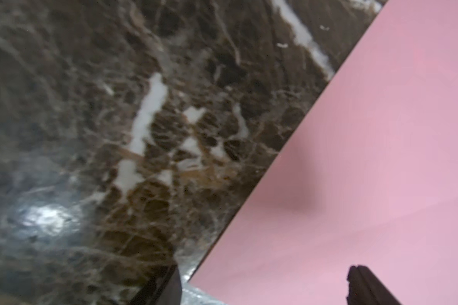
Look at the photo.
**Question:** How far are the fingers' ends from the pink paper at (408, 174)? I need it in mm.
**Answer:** Close to 90 millimeters.

